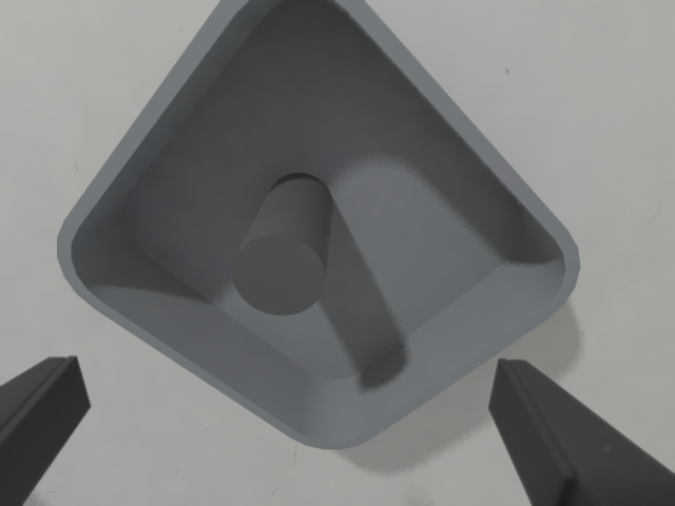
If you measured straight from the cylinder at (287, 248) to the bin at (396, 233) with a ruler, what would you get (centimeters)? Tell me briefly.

The cylinder at (287, 248) and the bin at (396, 233) are 9.7 centimeters apart.

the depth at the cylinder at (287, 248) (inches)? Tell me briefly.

The estimated depth of the cylinder at (287, 248) from the camera is 6.2 inches.

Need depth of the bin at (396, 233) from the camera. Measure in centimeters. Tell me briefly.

Relative to the camera, the bin at (396, 233) sits at a depth of 24.0 centimeters.

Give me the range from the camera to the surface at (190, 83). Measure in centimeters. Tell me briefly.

From the viewpoint of this photo, the surface at (190, 83) is 16.9 centimeters away.

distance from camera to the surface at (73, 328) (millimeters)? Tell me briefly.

Measured from the camera, the surface at (73, 328) is 281 millimeters away.

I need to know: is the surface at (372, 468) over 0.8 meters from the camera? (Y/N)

N

